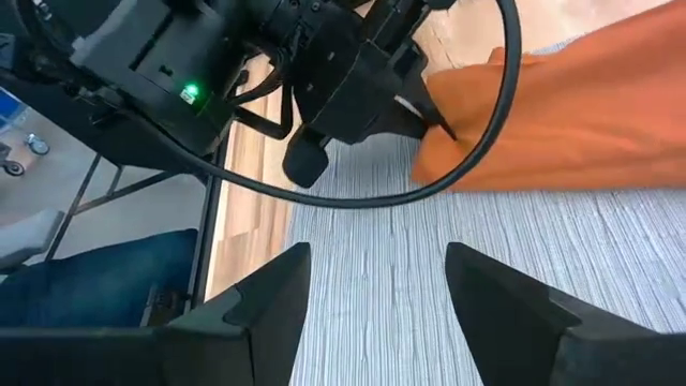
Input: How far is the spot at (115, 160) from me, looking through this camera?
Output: Around 205.3 cm.
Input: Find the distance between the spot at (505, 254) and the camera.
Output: I'd estimate 21.6 cm.
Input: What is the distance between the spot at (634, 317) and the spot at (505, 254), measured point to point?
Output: Approximately 6.7 cm.
